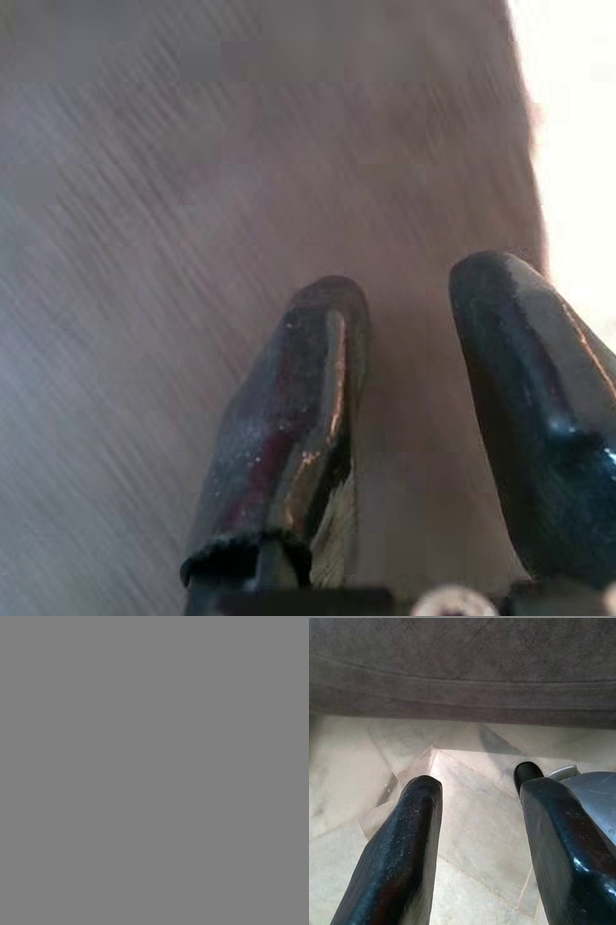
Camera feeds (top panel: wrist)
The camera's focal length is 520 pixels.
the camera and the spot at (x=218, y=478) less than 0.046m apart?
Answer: no
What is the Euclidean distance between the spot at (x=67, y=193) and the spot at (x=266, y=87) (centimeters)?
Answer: 4.7cm
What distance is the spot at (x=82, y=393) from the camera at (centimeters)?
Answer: 10.5cm
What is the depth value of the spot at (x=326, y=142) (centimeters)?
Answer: 11.6cm
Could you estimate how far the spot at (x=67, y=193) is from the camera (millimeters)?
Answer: 111mm
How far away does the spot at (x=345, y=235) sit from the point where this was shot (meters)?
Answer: 0.114m
